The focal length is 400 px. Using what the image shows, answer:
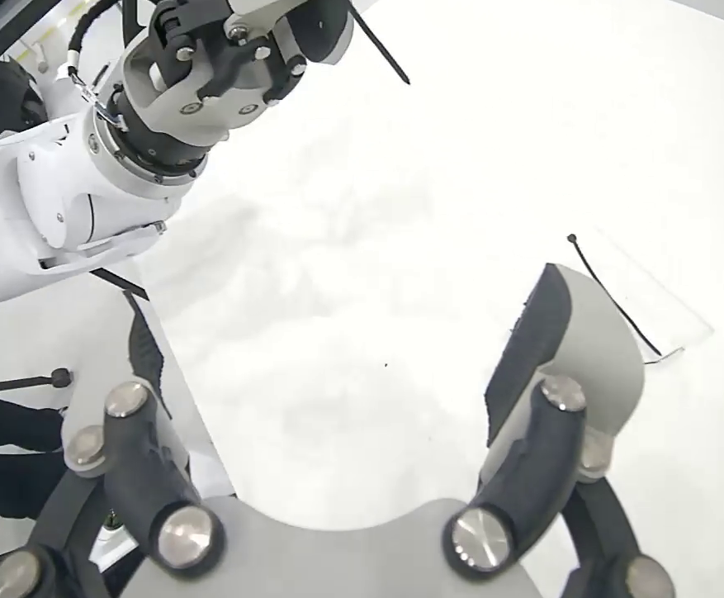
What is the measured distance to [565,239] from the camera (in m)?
0.311

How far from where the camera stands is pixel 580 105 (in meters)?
0.347

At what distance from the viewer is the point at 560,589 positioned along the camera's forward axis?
24.3cm

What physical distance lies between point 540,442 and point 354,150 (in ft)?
1.215

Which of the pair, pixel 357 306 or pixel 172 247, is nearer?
pixel 357 306

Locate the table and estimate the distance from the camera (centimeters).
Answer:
(575, 103), 34.9 centimeters

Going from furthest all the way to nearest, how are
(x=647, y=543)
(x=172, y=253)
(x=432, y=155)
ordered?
(x=172, y=253) > (x=432, y=155) > (x=647, y=543)

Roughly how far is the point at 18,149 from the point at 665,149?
483 millimetres

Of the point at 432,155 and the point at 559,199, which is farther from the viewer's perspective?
the point at 432,155

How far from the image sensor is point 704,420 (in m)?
0.250

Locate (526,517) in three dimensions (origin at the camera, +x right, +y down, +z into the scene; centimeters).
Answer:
(2.5, 3.5, 6.7)

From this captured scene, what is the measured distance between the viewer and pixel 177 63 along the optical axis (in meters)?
0.157

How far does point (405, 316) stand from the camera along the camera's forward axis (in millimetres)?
326

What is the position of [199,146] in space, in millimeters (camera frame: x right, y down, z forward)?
(-100, -87, 228)

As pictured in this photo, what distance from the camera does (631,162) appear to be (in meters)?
0.317

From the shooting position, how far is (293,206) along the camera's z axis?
1.302 feet

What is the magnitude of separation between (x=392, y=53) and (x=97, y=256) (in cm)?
37.1

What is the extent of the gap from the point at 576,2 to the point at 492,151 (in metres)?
0.214

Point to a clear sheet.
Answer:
[658,301]
